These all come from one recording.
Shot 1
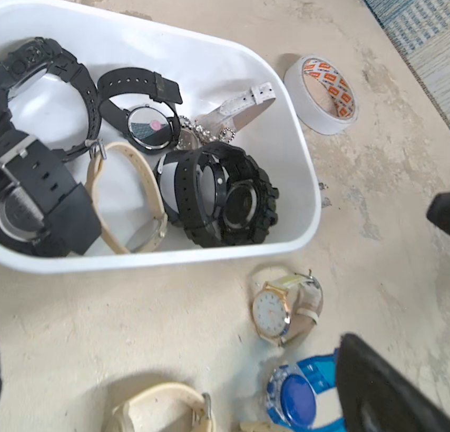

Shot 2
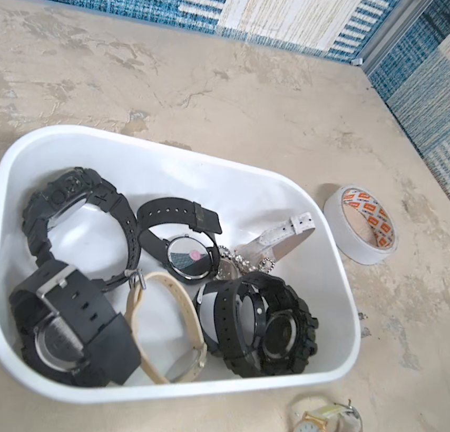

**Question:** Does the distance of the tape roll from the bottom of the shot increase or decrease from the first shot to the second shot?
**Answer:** Decrease

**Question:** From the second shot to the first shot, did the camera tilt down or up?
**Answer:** Down

